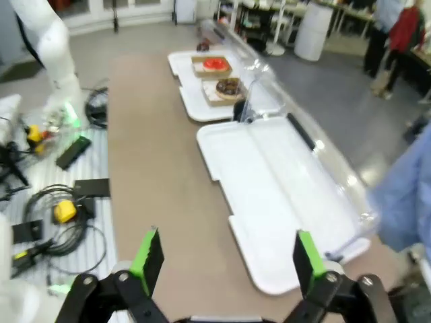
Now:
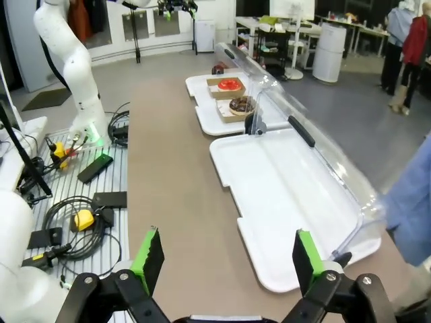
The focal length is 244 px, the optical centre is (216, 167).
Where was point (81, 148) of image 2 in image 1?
[57, 130]
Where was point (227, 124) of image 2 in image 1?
[214, 109]
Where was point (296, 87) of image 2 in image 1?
[277, 64]
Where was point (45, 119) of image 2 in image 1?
[18, 98]
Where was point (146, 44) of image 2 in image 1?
[125, 14]
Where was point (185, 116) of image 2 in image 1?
[169, 98]
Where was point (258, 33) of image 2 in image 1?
[241, 8]
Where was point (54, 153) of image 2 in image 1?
[30, 136]
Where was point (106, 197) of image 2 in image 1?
[86, 185]
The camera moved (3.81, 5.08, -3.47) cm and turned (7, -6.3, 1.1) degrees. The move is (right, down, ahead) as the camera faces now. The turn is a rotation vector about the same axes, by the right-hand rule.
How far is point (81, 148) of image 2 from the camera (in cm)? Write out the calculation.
Same point in image 1: (57, 130)
Lens distortion: too large to triangulate
Depth ~ 93.3 cm
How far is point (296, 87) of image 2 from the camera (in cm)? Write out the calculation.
Same point in image 1: (277, 64)
Lens distortion: too large to triangulate
Depth ~ 294.5 cm
